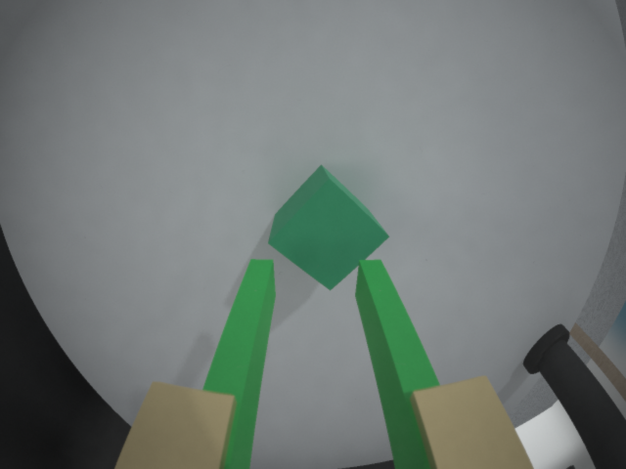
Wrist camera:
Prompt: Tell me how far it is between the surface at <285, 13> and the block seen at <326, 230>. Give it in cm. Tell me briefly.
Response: Roughly 12.6 centimetres.

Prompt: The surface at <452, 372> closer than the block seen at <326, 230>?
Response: no

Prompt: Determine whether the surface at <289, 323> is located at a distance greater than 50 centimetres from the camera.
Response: no

